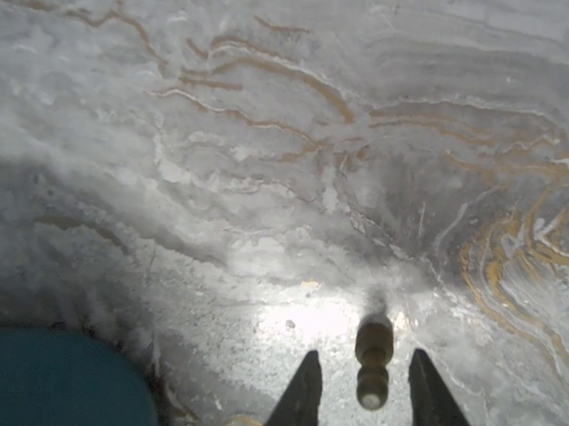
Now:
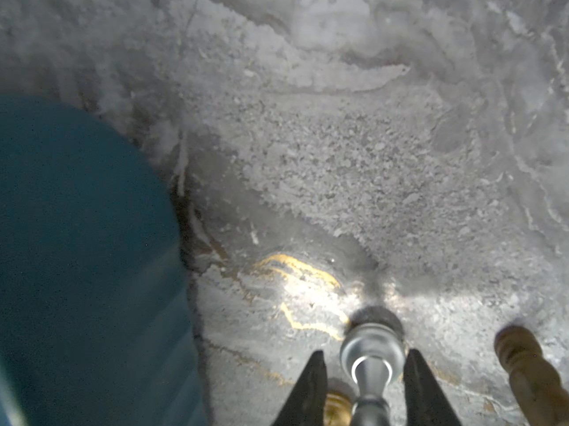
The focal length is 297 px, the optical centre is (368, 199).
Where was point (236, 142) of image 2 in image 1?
[195, 339]
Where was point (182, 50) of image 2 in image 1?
[148, 281]
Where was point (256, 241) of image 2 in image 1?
[219, 407]
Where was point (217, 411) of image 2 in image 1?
out of view
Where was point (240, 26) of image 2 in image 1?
[189, 263]
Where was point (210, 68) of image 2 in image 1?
[170, 291]
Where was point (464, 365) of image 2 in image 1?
out of view
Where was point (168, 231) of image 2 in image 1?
[145, 418]
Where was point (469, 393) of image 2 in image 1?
out of view
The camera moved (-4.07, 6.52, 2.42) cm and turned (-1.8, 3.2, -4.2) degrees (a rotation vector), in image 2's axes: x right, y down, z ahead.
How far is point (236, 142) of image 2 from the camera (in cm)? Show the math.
Match in image 1: (195, 339)
Lens distortion: small, but non-square pixels can throw off triangulation
Estimated depth ~ 10.1 cm
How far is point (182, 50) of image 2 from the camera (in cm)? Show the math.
Match in image 1: (148, 281)
Lens distortion: small, but non-square pixels can throw off triangulation
Estimated depth ~ 9.4 cm
